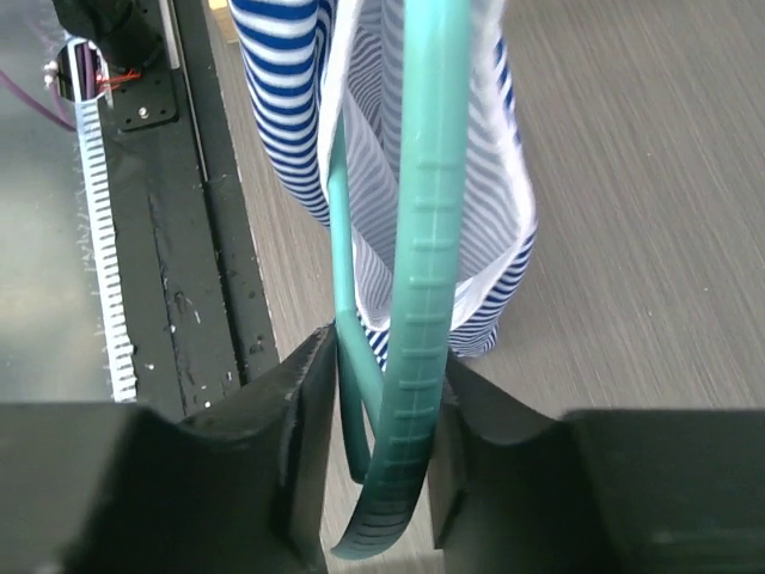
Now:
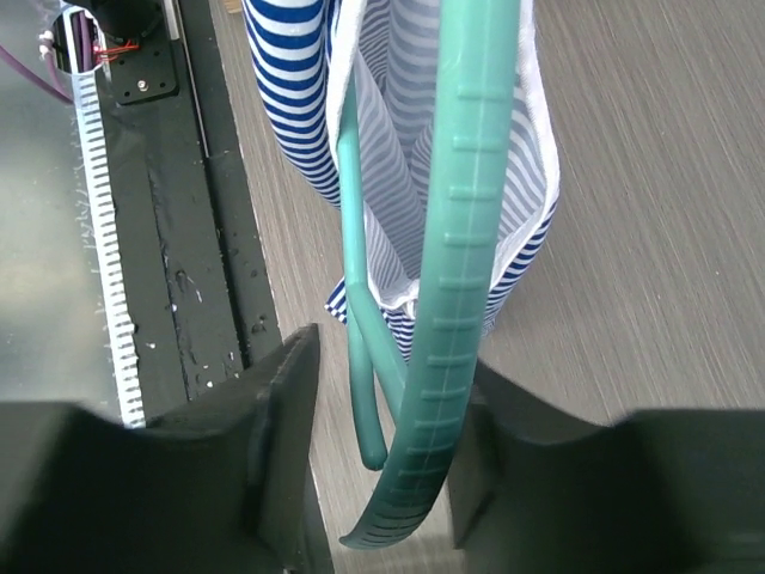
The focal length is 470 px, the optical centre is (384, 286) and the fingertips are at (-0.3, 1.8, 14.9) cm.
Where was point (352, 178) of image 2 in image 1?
[341, 213]
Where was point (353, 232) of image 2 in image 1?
[341, 263]
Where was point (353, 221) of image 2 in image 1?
[341, 253]
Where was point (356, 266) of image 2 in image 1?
[345, 294]
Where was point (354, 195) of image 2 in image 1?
[343, 229]
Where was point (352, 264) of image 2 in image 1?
[341, 293]
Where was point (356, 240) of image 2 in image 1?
[345, 272]
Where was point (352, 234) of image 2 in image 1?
[340, 266]
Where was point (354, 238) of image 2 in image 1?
[342, 269]
